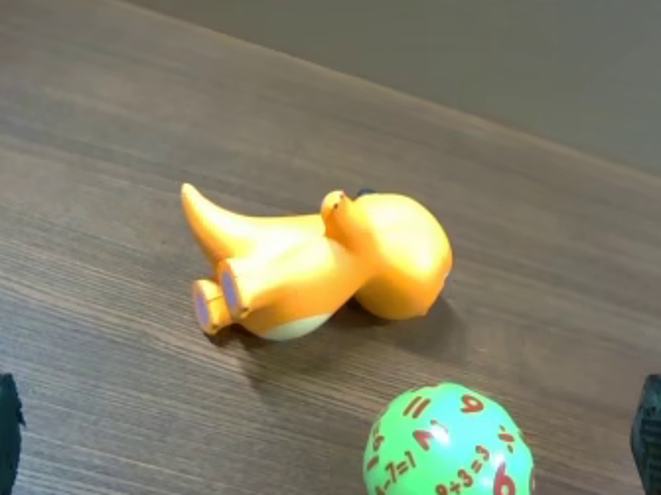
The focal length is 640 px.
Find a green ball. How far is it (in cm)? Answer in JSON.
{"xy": [450, 482], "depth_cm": 22.3}
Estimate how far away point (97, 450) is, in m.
0.25
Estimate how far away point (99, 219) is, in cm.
36.5
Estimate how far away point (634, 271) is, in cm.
48.1
